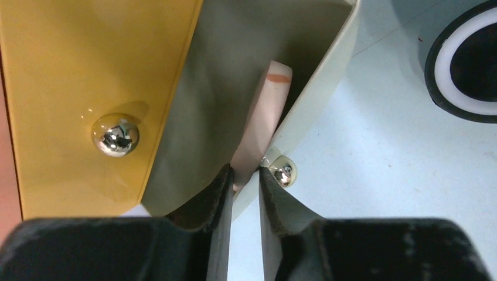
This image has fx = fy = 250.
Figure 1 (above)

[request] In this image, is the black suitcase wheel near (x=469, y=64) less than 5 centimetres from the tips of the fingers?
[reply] no
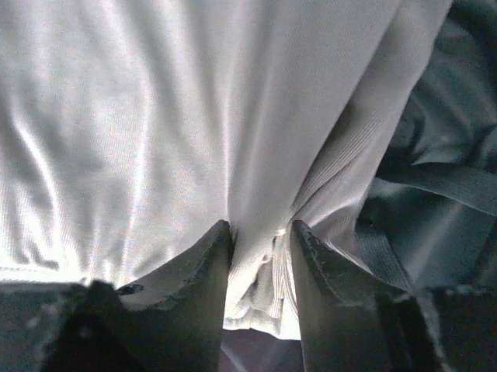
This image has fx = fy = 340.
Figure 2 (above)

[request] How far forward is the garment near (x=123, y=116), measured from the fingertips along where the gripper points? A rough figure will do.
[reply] 4 centimetres
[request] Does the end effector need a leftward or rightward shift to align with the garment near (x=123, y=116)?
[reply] left
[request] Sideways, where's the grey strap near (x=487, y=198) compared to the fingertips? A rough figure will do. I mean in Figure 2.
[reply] right by 13 centimetres
